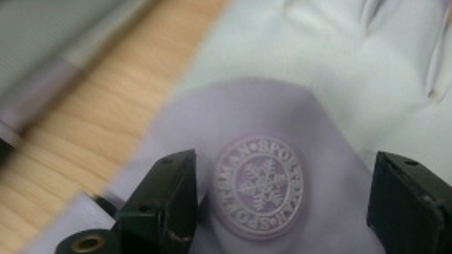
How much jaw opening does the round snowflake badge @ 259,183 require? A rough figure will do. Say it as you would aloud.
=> twenty-nine millimetres
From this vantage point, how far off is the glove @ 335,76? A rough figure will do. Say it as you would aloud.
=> one hundred fifty-three millimetres
